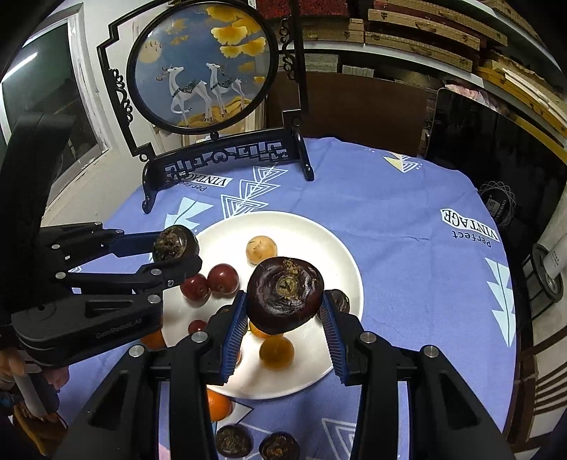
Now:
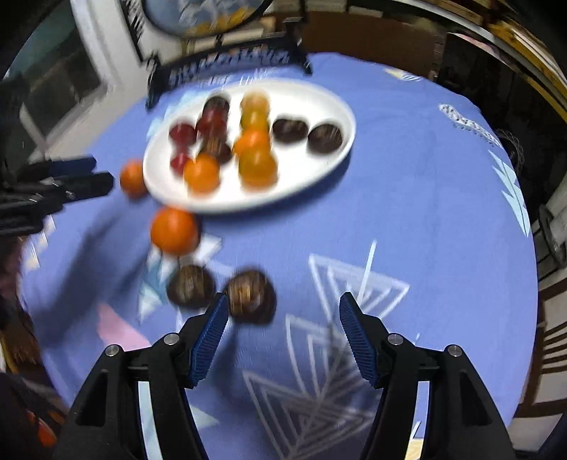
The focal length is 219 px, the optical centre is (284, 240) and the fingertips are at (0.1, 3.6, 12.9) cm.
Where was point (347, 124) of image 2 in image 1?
[355, 283]
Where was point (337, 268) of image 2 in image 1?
[343, 426]
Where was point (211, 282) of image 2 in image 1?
[248, 441]
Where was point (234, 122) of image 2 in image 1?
[241, 267]
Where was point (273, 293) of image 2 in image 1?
[298, 447]
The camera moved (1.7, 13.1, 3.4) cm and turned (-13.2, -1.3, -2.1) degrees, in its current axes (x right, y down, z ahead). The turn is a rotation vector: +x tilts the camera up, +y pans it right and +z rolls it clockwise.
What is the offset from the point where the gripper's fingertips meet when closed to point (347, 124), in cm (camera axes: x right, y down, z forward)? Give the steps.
In image 1: (355, 283)
Lens distortion: too large to triangulate
Depth ≈ 21.3 cm
Right of the camera ≈ 7.1 cm
Down from the camera ≈ -13.1 cm
Offset = (right, down, depth) - fingertips = (7.1, -13.1, 21.3) - (0.1, 3.6, 12.9) = (7.0, -16.7, 8.4) cm
Would the fingertips close on that exact spot? no
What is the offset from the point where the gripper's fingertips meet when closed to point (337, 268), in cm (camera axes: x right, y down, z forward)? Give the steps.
In image 1: (343, 426)
Lens distortion: too large to triangulate
Depth ≈ 17.0 cm
Right of the camera = (x - centre x) × depth / focal length = (337 - 284) × 17.0 / 219 = 4.1 cm
Down from the camera = (y - centre y) × depth / focal length = (268 - 240) × 17.0 / 219 = 2.2 cm
Offset = (right, down, depth) - fingertips = (4.1, 2.2, 17.0) - (0.1, 3.6, 12.9) = (4.0, -1.4, 4.1) cm
Would the fingertips close on that exact spot? no
